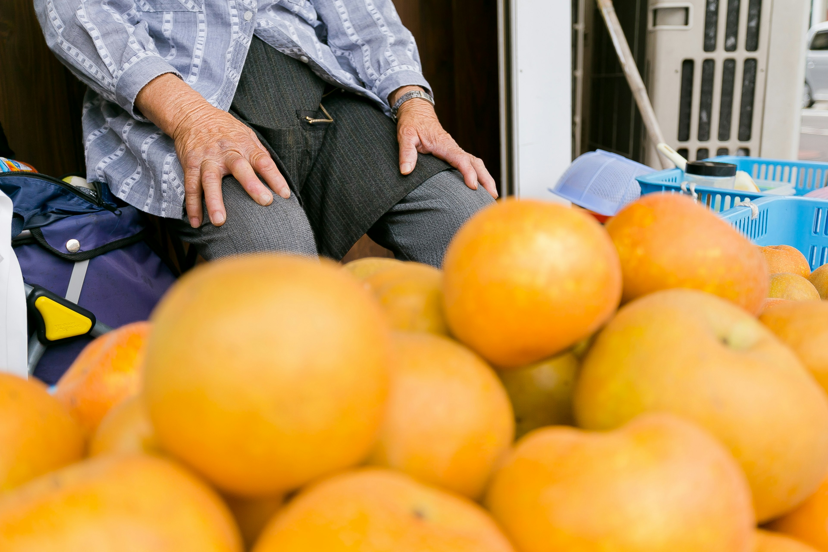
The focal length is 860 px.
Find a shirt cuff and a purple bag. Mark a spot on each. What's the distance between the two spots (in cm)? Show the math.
Shirt cuff: pixel (140, 81), depth ≈ 123.6 cm
Purple bag: pixel (83, 255), depth ≈ 125.2 cm
Gap across the image ≈ 26.4 cm
Depth gap = 125.2 − 123.6 = 1.6 cm
Distance = √(gap across the image² + depth gap²) = √(26.4² + 1.6²) = 26.4 cm
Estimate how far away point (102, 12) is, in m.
1.243
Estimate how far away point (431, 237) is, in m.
1.375
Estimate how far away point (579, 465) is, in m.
0.595
